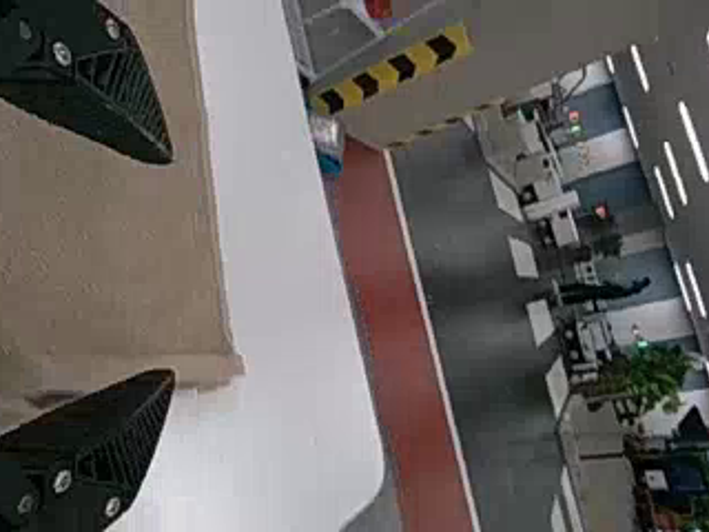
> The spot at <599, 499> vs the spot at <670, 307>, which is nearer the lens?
the spot at <599, 499>
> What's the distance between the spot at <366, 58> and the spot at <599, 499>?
6.78 metres
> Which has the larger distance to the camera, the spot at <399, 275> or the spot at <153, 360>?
the spot at <399, 275>
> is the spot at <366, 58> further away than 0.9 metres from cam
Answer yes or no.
yes
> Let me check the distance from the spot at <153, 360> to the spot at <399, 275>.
2.82 metres
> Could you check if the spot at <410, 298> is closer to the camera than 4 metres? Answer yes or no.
yes
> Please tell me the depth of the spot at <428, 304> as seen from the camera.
3.30 metres
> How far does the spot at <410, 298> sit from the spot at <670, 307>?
10.95 metres
